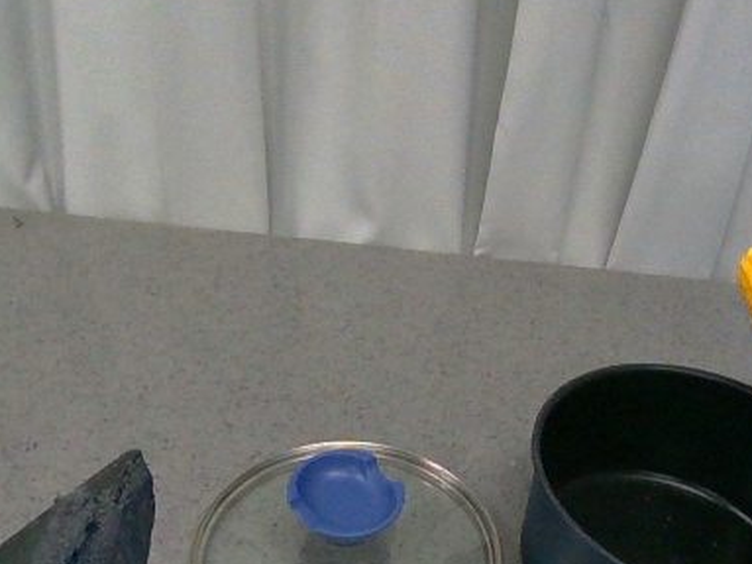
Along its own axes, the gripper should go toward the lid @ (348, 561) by 4 centimetres to the left and 25 centimetres down.
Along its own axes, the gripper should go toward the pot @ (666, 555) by 14 centimetres to the right and 26 centimetres down.
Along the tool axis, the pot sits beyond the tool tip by 24 centimetres.
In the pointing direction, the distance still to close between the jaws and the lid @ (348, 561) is 23 centimetres.
